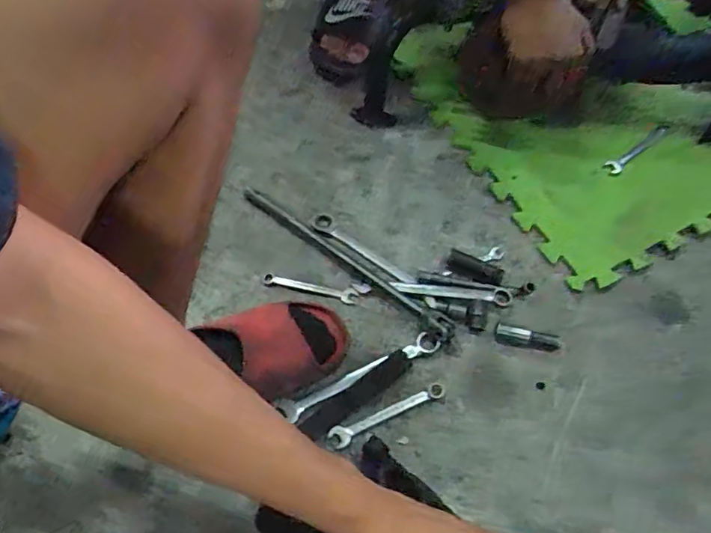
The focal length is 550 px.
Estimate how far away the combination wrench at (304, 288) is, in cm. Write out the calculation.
Edges: (263, 277), (356, 297)
Physical size across the view ≈ 12.7 cm
Size in the image = √((356 - 263)² + (297 - 277)²) = 95 px
Distance = focal length · physical size / size in the image = 550 · 12.7 / 95 = 73.5 cm
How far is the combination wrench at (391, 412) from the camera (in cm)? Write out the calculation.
Edges: (331, 442), (443, 385)
Physical size across the view ≈ 14.8 cm
Size in the image = √((443 - 331)² + (442 - 385)²) = 126 px
Distance = focal length · physical size / size in the image = 550 · 14.8 / 126 = 64.6 cm
